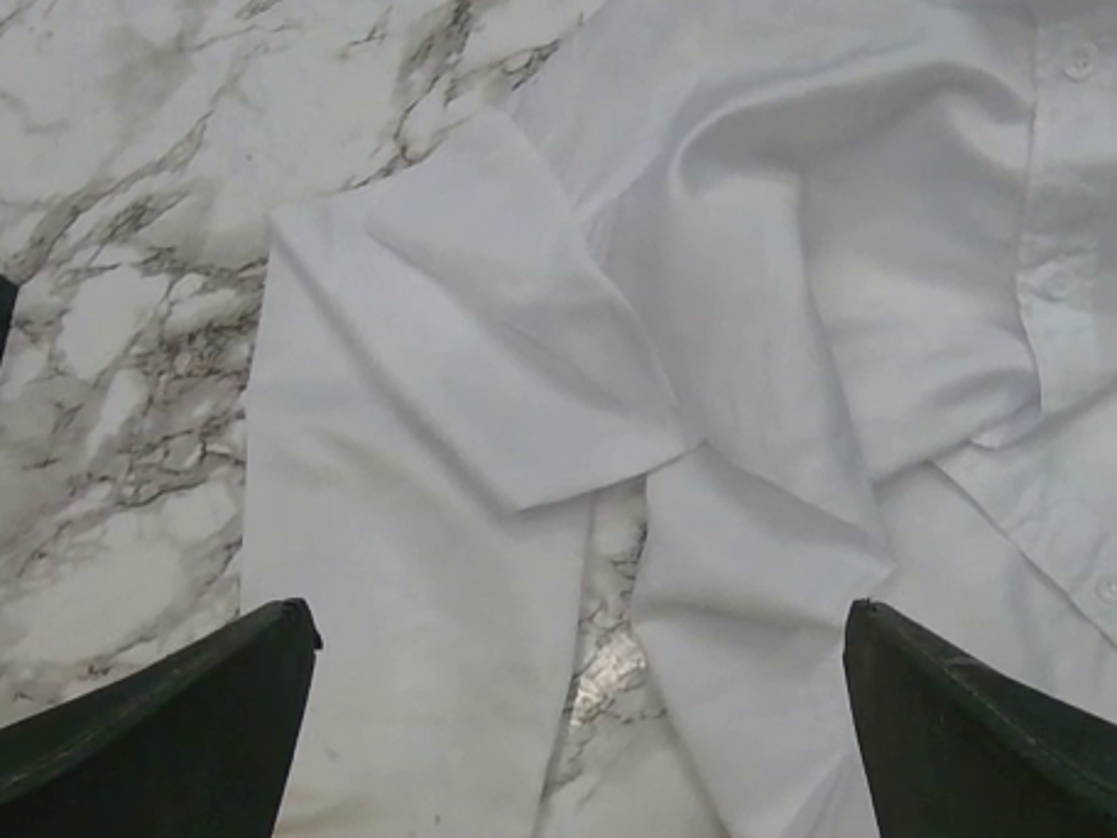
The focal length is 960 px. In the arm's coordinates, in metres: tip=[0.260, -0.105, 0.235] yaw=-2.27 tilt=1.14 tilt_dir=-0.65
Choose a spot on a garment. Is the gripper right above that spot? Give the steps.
Garment: at (794, 248)
Spot straight below the gripper: (662, 706)
Error right in the image: about 0.051 m
Error up in the image: about 0.144 m
Image right, in the arm's axes = (cos(yaw), sin(yaw)) = (cos(-2.27), sin(-2.27)) = (-0.644, -0.765)
Image up, in the arm's axes = (-sin(yaw), cos(yaw)) = (0.765, -0.644)
Move = error right * image right + error up * image up = 0.051 * (-0.644, -0.765) + 0.144 * (0.765, -0.644) = (0.077, -0.132) m
Goal = tip + move = (0.260, -0.105) + (0.077, -0.132) = (0.337, -0.237) m
Length of the move = sqrt(0.077^2 + (-0.132)^2) = 0.153 m
Lined up (within 0.02 m)? 0.153 >= 0.02, so no
